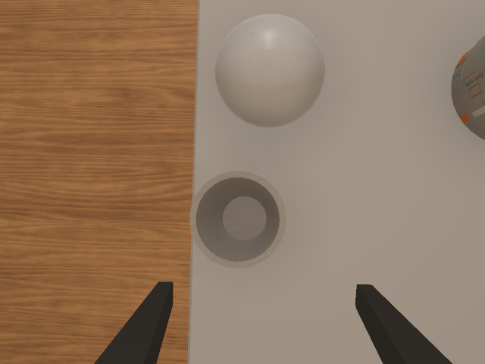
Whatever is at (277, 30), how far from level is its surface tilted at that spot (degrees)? 25
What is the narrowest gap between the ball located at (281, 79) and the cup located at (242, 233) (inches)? 1.2
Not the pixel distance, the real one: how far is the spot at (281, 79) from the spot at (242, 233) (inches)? 4.2
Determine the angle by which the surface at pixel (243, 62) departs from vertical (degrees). 67
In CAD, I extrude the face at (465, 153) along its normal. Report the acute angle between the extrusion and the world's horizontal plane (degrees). 90
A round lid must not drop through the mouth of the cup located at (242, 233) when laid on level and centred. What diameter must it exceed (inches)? 1.9
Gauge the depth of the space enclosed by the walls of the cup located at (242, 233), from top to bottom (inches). 1.8
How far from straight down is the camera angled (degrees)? 7
